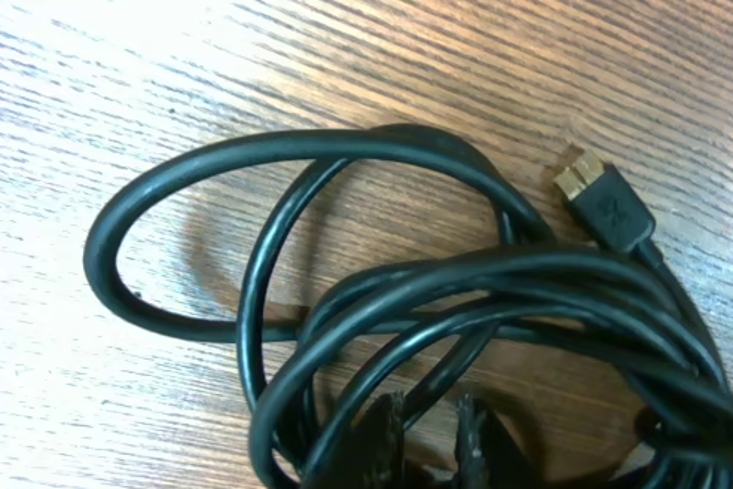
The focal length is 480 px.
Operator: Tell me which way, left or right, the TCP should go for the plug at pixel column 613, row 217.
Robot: right
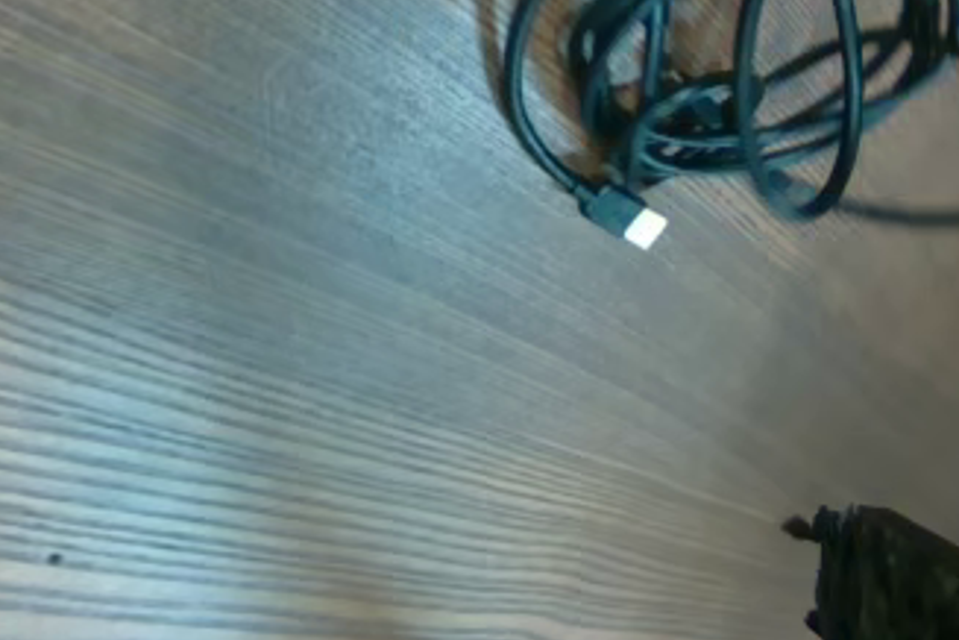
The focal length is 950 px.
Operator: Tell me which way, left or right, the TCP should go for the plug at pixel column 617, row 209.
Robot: right
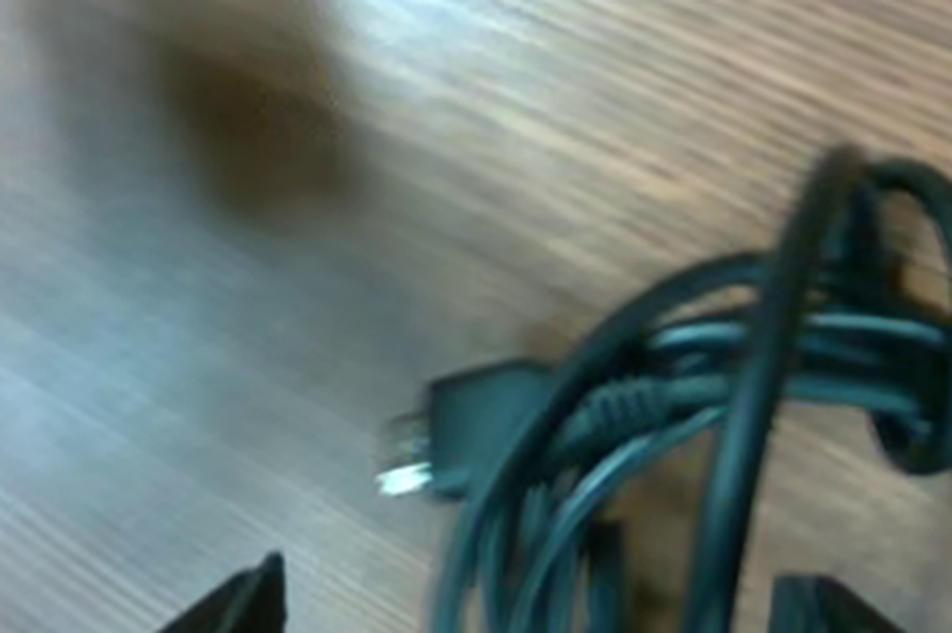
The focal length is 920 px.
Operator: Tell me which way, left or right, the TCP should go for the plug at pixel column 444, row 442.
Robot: left
